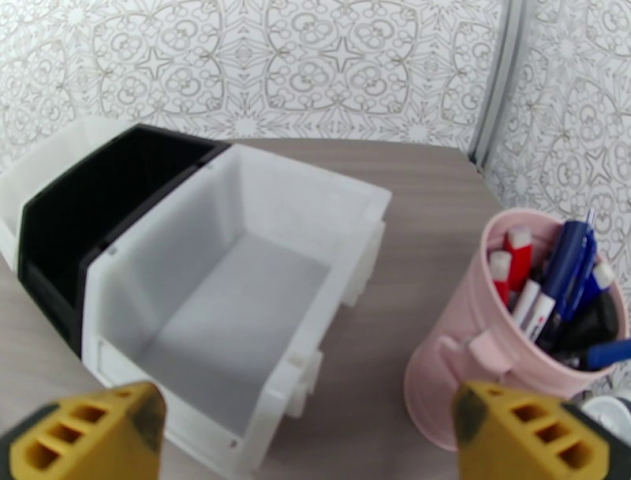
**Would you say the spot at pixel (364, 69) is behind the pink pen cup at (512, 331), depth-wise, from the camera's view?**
Yes.

